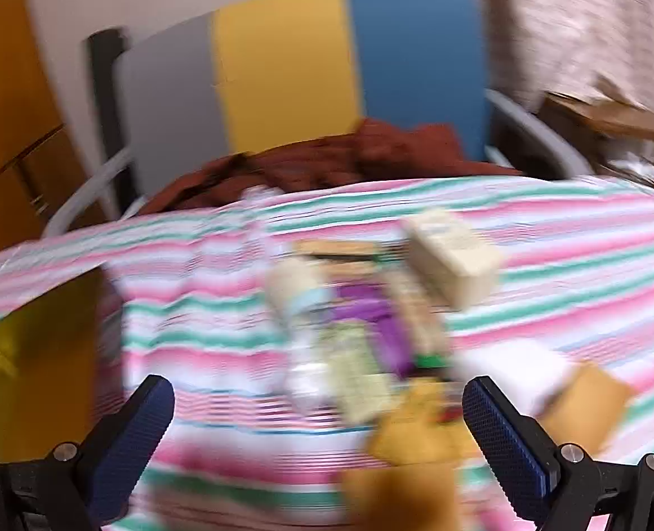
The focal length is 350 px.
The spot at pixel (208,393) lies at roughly 10.3 inches from the camera.
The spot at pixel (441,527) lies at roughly 5.6 inches from the camera.
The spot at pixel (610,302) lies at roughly 10.8 inches from the camera.
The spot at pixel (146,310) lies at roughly 14.1 inches from the camera.
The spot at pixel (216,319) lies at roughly 12.8 inches from the camera.
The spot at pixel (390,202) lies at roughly 17.6 inches from the camera.
